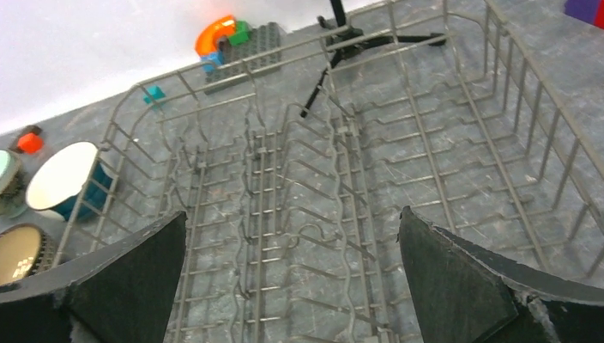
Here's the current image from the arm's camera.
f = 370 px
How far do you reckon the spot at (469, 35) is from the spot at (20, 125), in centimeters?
87.7 cm or so.

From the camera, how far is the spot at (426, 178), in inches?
I'd say 14.5 in.

